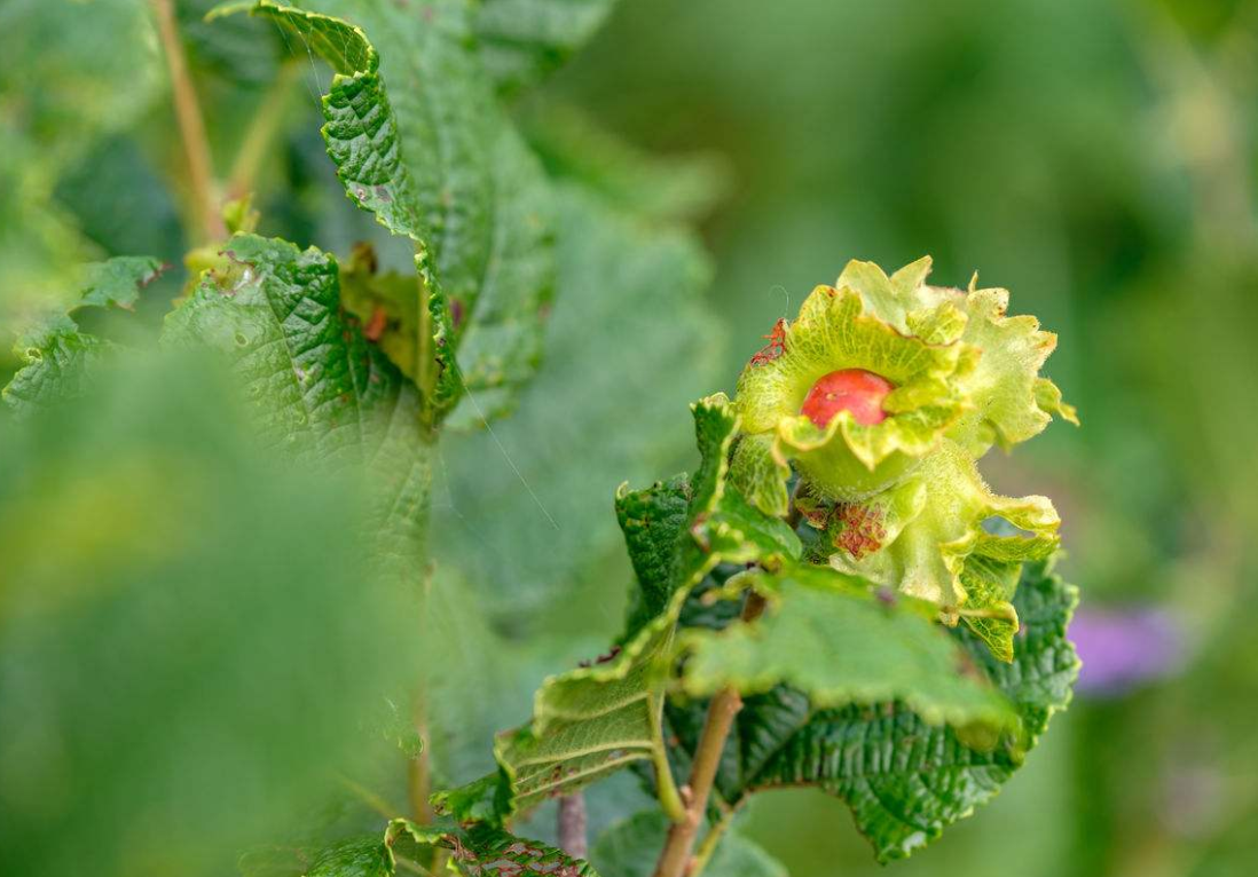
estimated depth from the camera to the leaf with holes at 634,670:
25.7 cm
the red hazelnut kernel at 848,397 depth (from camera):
25.1 cm
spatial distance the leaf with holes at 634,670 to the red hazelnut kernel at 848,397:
4.4 cm
